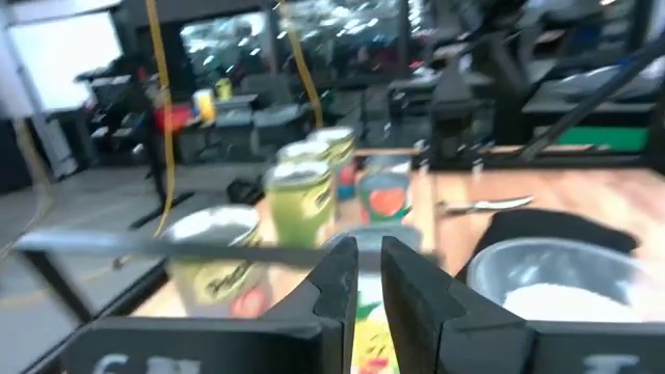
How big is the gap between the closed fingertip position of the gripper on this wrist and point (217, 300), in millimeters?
152

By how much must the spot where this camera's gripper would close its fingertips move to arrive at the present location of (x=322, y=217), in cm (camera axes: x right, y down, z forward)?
(-2.3, 0.8, 22.6)

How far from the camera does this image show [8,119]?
3480mm

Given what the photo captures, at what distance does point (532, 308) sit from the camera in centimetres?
29.4

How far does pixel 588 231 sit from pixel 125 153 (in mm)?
4464

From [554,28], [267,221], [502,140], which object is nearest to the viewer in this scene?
[554,28]

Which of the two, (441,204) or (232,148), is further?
(232,148)

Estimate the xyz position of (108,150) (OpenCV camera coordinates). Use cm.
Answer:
(-263.4, -47.1, 386.8)

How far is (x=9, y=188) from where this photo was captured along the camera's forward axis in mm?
3683

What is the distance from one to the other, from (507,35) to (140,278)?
1.790 feet

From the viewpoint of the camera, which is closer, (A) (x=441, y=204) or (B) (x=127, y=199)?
(A) (x=441, y=204)

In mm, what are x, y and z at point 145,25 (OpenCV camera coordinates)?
(-1674, -1460, 2940)

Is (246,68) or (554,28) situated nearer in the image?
(554,28)

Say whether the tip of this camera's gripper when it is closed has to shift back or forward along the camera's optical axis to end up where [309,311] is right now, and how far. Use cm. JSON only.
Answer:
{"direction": "back", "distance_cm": 4.9}

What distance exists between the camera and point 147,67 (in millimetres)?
2505

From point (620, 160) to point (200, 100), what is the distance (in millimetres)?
2388

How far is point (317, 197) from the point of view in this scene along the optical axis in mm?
326

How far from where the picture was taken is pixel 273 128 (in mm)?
2166

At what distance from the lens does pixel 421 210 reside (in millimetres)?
452

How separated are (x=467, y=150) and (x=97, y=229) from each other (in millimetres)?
3298

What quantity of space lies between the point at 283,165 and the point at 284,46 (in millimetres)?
3513

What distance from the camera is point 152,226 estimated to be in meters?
2.877

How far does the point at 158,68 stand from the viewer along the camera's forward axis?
8.253 ft

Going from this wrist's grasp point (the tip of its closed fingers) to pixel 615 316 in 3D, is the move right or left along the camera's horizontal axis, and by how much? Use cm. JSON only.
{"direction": "right", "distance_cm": 22.0}

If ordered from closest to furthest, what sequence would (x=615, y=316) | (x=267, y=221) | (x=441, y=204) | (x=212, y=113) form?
(x=615, y=316) → (x=441, y=204) → (x=267, y=221) → (x=212, y=113)

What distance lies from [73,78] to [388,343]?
14.162 ft

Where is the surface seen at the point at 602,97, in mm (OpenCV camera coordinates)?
(505, -177, 630)
